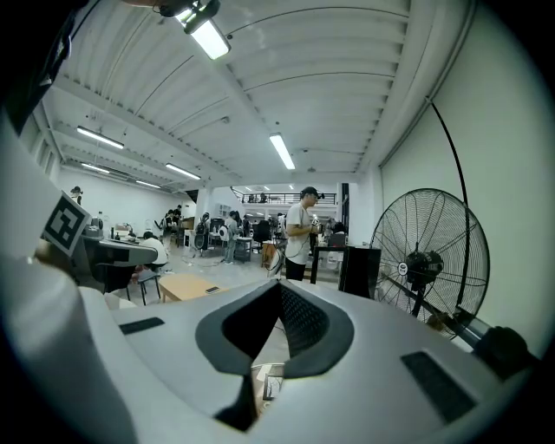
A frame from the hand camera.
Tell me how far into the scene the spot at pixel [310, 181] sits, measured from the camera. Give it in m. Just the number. 3.89
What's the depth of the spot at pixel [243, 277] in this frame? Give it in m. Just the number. 2.83
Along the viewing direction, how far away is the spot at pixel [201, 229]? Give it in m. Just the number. 4.08
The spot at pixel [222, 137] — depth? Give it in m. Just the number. 2.32
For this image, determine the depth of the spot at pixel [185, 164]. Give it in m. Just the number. 3.45
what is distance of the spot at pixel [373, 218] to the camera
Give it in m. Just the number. 2.32
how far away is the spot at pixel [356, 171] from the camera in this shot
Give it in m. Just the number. 3.29
